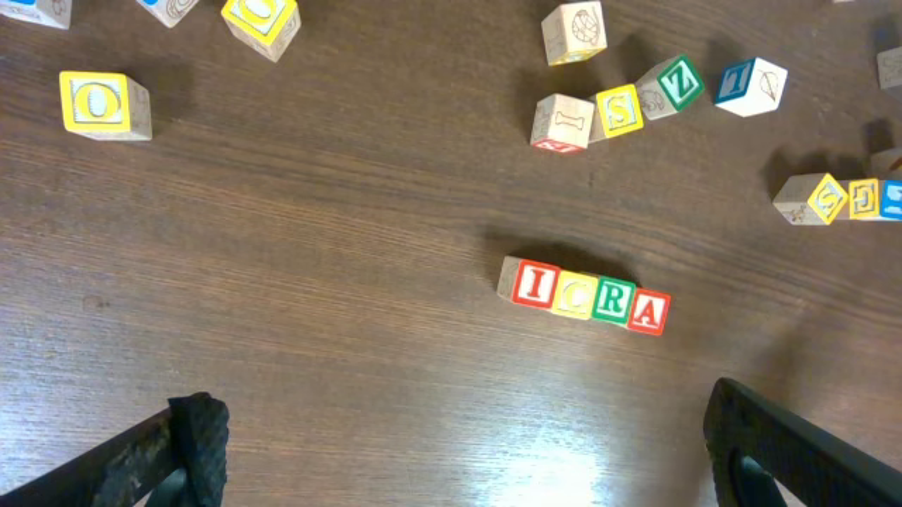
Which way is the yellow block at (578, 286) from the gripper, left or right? right
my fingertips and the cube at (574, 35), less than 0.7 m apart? Yes
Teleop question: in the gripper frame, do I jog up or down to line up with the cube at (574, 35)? Up
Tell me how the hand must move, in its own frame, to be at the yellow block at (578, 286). Right 0.087 m, down 0.085 m and forward 0.201 m
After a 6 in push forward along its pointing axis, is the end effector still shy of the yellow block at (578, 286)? Yes
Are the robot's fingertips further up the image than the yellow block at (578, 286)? No
